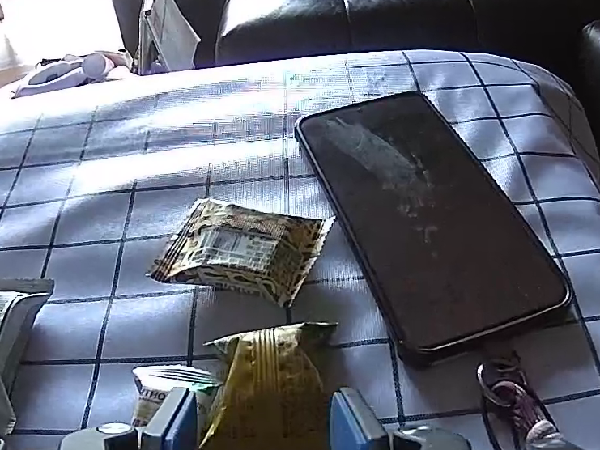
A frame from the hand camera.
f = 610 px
### To get the yellow patterned packet at column 242, row 252 sliding toward the black phone, which side of it do I hit, left or right, camera view?
Left

### Asked which side of the yellow-green packet at column 274, row 390 the black phone is on, which answer would be the truth, left or right?
Right

### If the picture loses rows of pixels from its bottom, does the yellow-green packet at column 274, row 390 outlast the black phone?
No

